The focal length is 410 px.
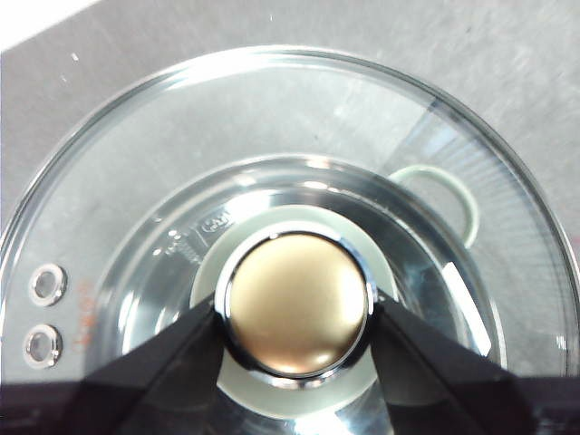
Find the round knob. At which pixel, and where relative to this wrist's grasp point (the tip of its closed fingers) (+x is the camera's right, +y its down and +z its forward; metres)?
(294, 305), offset (0.000, -0.004, -0.025)

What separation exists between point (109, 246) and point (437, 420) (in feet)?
1.044

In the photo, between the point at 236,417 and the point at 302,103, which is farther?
the point at 302,103

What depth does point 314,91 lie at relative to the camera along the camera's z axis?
1.497ft

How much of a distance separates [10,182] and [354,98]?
0.367 m

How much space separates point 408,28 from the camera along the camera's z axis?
1.590 ft

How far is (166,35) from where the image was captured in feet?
1.545

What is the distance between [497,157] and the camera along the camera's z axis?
0.178 metres

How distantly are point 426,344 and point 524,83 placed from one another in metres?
0.470

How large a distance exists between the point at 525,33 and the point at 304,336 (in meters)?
0.525

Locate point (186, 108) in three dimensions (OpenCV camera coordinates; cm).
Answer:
(-11.0, -10.9, 40.9)

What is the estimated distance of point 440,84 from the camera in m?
0.462

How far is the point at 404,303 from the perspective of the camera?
0.601 feet

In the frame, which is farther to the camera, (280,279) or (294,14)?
(294,14)

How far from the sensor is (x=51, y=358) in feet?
0.686

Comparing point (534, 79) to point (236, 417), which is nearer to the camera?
point (236, 417)

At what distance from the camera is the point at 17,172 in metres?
0.417

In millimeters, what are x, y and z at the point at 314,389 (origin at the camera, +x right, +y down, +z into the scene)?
(5, 49, 119)
